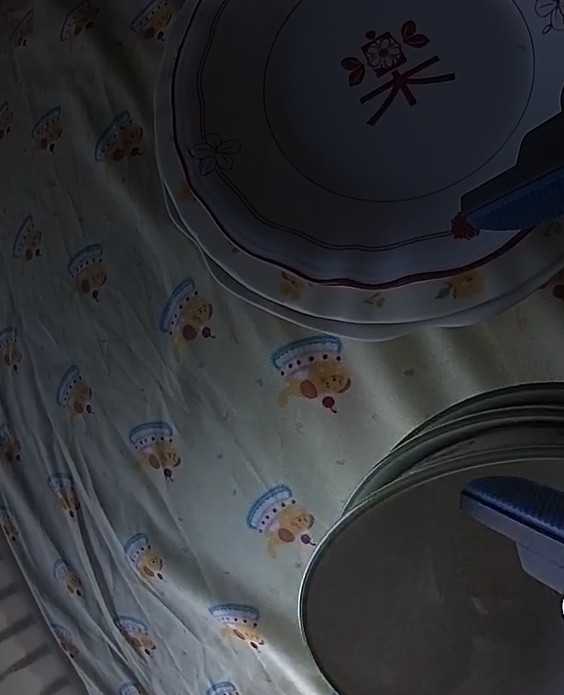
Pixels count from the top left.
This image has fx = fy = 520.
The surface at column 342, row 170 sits 0.198 metres from the camera.
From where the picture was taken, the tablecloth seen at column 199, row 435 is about 0.283 metres away.
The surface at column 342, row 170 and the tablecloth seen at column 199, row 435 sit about 0.161 metres from each other.
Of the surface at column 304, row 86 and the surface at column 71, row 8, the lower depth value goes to the surface at column 304, row 86.
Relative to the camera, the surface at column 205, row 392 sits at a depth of 0.276 metres.
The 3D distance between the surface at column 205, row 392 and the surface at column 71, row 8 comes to 0.296 metres.
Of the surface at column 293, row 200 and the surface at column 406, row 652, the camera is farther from the surface at column 293, row 200.
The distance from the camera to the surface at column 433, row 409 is 0.217 metres.
